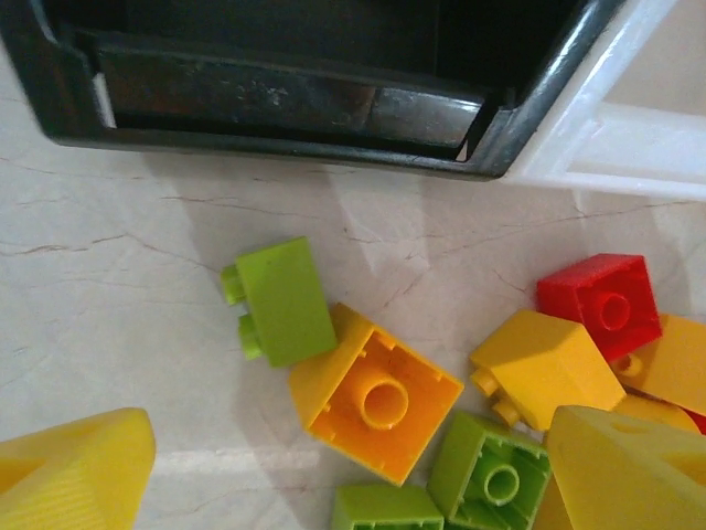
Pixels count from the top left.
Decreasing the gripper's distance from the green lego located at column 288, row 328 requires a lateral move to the left.
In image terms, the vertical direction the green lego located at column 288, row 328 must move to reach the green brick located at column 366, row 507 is down.
